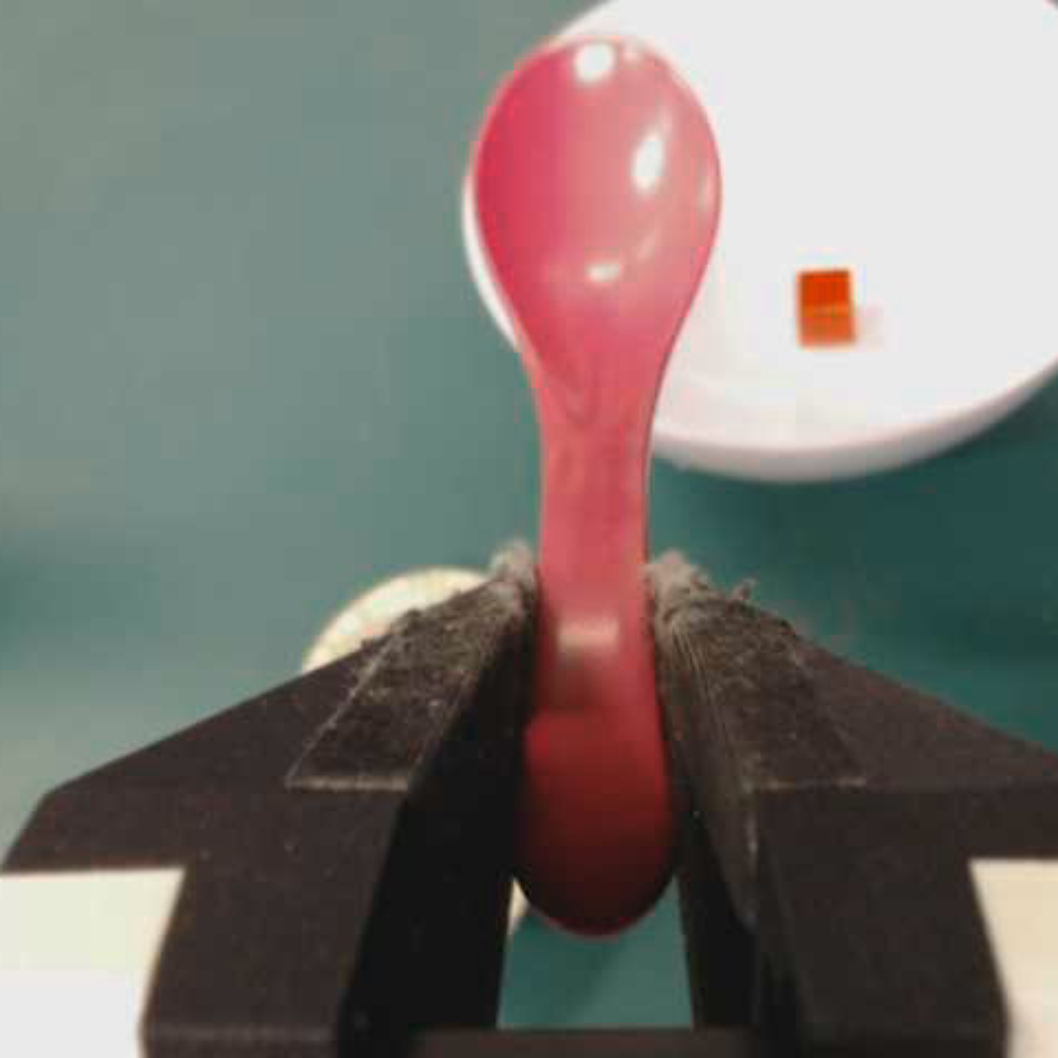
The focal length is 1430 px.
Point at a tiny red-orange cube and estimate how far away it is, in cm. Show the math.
Position in the image: (827, 292)
Opposite edges: (824, 269), (829, 344)
Span in pixels = sqrt((829 - 824)^2 + (344 - 269)^2) = 75 px
Real span ≈ 2.0 cm
Distance = focal length * real span / span in pixels = 1430 * 2.0 / 75 = 38.1 cm
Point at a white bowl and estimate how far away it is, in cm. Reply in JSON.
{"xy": [955, 153], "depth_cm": 37.8}
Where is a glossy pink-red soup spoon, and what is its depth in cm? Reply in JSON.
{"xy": [598, 186], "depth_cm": 17.4}
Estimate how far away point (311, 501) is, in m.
0.39
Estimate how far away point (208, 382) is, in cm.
41.2
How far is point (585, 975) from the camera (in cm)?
31.2
